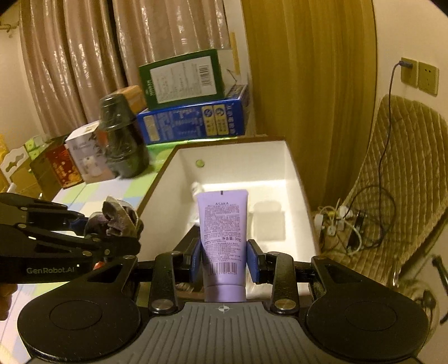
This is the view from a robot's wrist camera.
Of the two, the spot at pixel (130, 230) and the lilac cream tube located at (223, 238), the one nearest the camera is the lilac cream tube located at (223, 238).
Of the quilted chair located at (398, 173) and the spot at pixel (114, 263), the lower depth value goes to the spot at pixel (114, 263).
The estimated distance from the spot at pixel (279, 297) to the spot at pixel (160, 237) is 31.6 centimeters.
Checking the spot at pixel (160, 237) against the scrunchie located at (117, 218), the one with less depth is the scrunchie located at (117, 218).
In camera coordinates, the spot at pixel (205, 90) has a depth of 44.1 centimeters.
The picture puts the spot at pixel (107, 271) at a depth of 7.2 centimeters.
